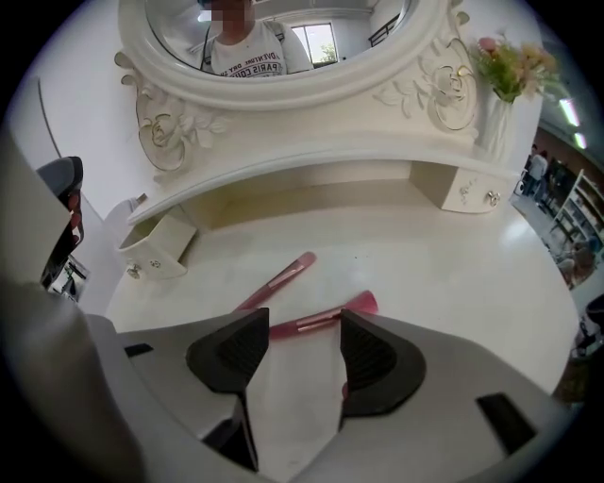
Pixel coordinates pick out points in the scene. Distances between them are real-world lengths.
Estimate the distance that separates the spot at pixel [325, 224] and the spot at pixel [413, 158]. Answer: 13.2 cm
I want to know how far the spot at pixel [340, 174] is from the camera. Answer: 25.0 cm
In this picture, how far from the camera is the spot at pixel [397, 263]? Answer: 13.7 cm
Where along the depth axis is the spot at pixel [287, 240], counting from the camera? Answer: 18.5 cm
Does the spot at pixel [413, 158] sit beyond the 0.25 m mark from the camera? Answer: no
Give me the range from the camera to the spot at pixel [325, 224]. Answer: 19.3 cm
